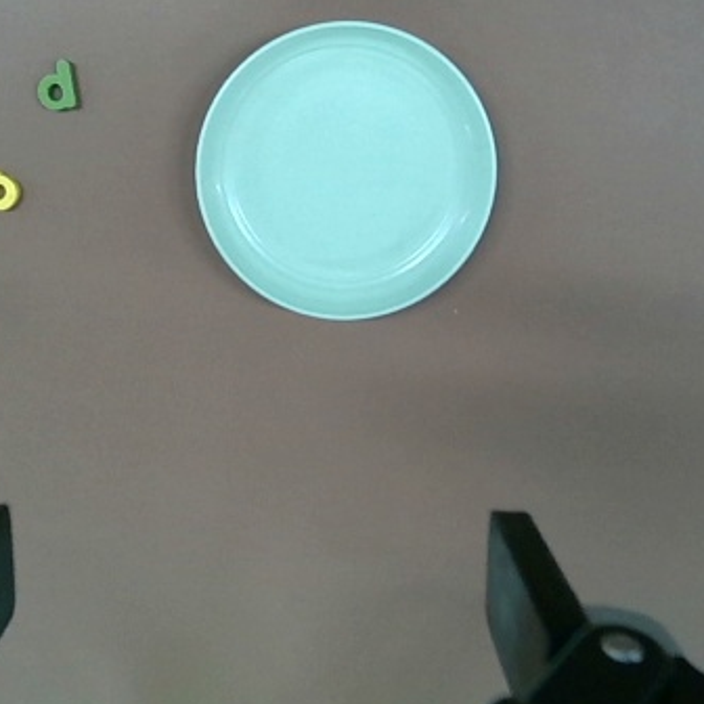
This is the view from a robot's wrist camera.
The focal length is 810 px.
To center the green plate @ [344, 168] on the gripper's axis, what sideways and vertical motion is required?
right by 37 mm, then up by 58 mm

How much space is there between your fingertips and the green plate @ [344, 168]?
about 408 mm

